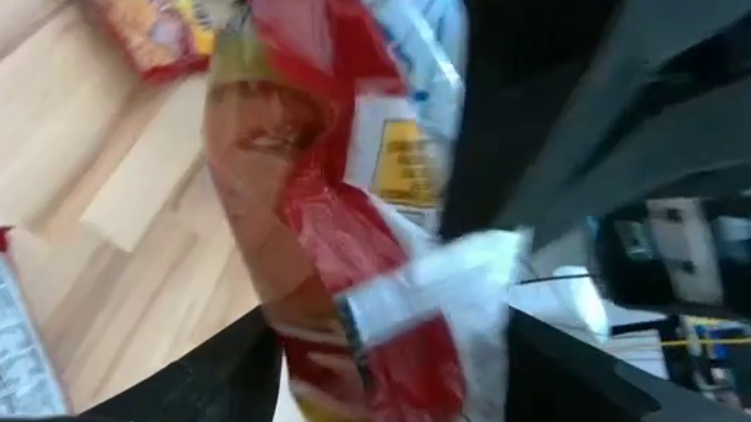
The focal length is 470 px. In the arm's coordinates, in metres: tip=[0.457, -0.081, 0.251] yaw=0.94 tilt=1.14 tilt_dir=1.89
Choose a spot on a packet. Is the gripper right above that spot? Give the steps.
Packet: at (317, 219)
Going straight down, the gripper lands at: (12, 401)
Gap right in the image ≈ -0.036 m, after correcting for the viewing angle (in raw pixels, the point is right of the landing spot)
Gap up in the image ≈ 0.006 m
Image right, in the arm's axes = (cos(yaw), sin(yaw)) = (cos(0.94), sin(0.94)) = (0.590, 0.808)
Image up, in the arm's axes = (-sin(yaw), cos(yaw)) = (-0.808, 0.590)
Move = gap right × image right + gap up × image up = -0.036 × (0.590, 0.808) + 0.006 × (-0.808, 0.590) = (-0.026, -0.026) m
Target = tip + move = (0.457, -0.081) + (-0.026, -0.026) = (0.431, -0.107) m
Length of the move = √((-0.026)² + (-0.026)²) = 0.037 m
Lined up (within 0.02 m)? 0.037 ≥ 0.02, so no
